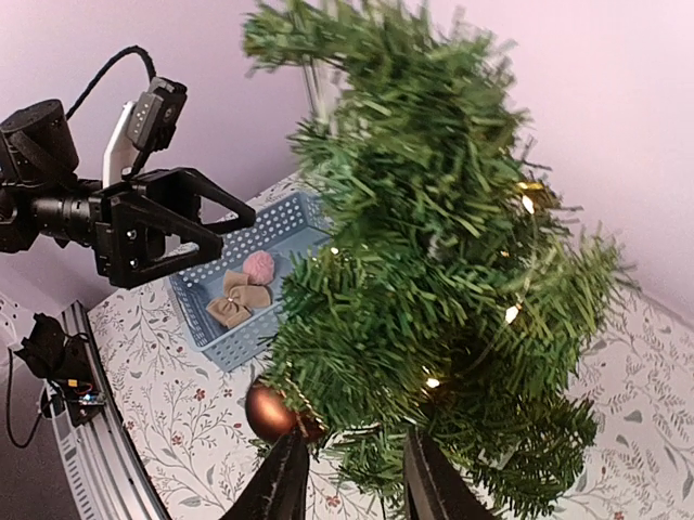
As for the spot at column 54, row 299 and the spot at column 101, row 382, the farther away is the spot at column 54, row 299.
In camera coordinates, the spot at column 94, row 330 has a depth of 0.598 m.
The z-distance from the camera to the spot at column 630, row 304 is 0.464 m.
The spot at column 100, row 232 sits 0.217 m from the camera.
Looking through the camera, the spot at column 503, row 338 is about 0.146 m away.
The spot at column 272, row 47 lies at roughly 0.085 m from the camera.
